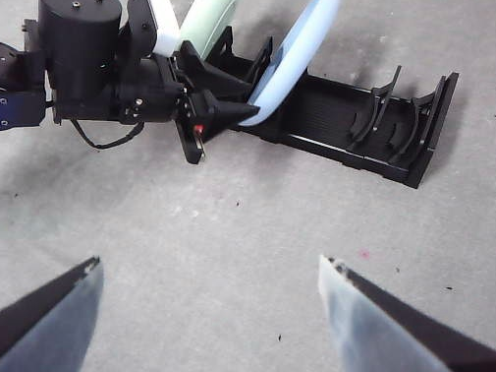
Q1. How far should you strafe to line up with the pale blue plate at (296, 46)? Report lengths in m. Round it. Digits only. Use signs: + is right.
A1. 0.08

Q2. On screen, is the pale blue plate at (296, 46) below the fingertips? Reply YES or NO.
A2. NO

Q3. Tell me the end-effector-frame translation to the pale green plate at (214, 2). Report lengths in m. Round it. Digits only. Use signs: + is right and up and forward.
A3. 0.00, 0.08, 0.39

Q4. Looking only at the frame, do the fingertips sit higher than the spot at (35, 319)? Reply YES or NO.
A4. YES

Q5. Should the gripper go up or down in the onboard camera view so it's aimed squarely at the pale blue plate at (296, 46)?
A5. up

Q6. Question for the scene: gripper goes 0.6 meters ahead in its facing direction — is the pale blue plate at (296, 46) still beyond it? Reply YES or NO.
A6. NO

